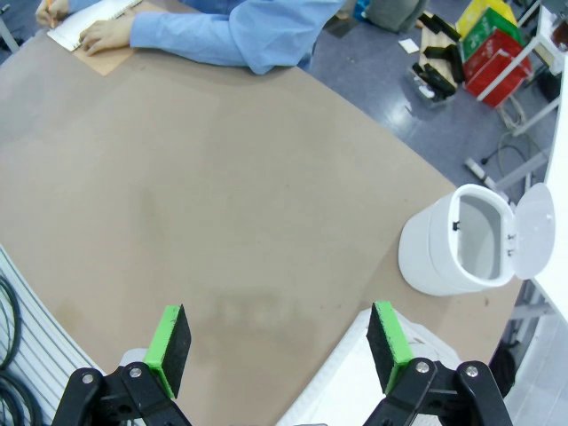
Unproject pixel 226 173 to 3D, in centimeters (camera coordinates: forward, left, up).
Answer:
(48.2, 8.9, 7.1)

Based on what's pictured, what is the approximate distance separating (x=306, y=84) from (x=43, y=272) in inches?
21.78

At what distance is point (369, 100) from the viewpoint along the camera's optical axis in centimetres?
168.5

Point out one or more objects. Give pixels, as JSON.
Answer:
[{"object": "white bin", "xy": [461, 244]}]

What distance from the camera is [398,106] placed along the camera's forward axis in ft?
5.59

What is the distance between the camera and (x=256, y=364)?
412 mm

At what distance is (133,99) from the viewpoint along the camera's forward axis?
497 millimetres

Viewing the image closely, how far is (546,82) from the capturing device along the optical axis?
2.04 meters

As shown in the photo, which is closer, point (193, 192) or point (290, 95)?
point (193, 192)

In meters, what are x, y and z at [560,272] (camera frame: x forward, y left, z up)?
(0.536, -0.631, -0.121)

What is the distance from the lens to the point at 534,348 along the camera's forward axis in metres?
1.26

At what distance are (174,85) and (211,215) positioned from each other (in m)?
0.25

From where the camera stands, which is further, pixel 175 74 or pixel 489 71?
pixel 489 71

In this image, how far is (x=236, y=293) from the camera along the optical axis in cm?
43.6

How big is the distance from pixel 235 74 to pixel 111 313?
1.468ft

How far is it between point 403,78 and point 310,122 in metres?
1.60

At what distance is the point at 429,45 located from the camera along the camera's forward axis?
6.135 ft

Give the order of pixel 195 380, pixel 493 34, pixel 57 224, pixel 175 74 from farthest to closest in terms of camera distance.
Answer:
pixel 493 34 → pixel 175 74 → pixel 57 224 → pixel 195 380
